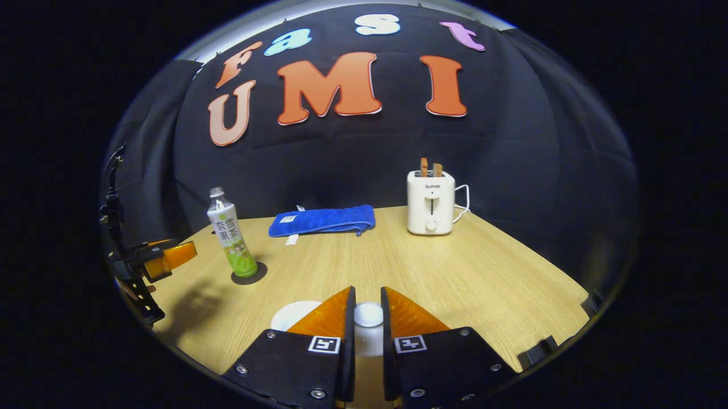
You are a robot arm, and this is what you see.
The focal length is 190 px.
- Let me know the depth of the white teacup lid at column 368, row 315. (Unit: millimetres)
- I'd say 111 mm.
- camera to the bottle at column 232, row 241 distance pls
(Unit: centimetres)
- Approximately 26.7 cm.
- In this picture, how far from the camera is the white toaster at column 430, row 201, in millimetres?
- Approximately 437 mm.
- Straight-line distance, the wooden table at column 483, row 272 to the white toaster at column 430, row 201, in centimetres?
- Around 23.5 cm.
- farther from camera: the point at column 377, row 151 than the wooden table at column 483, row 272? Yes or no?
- Yes.
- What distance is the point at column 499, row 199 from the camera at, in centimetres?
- It's about 60.7 cm away.
